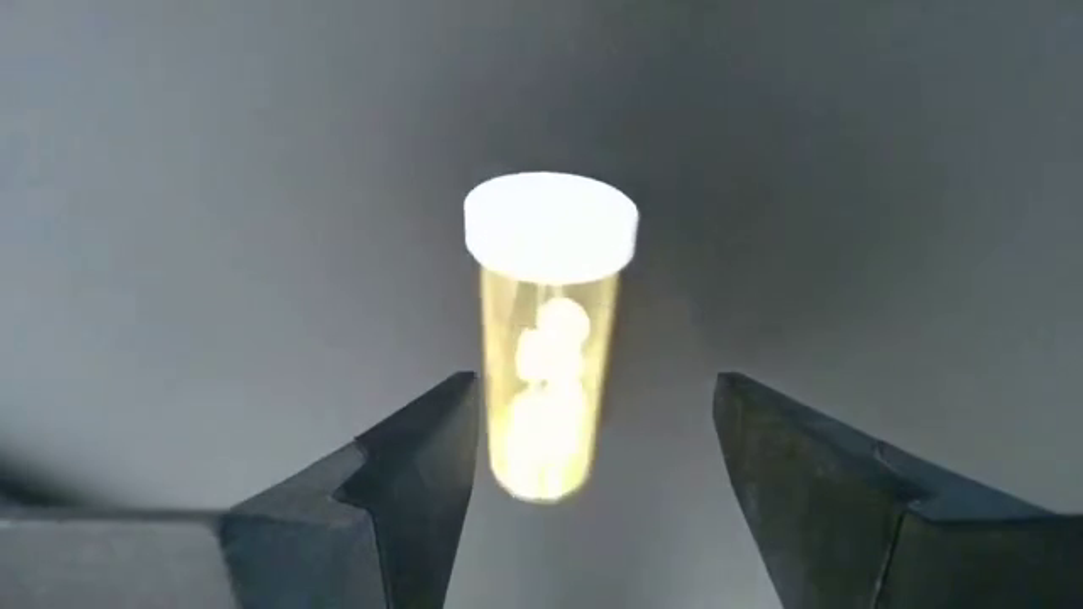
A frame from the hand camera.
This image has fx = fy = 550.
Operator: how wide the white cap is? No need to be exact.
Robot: 29 mm
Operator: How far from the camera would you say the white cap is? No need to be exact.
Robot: 92 mm
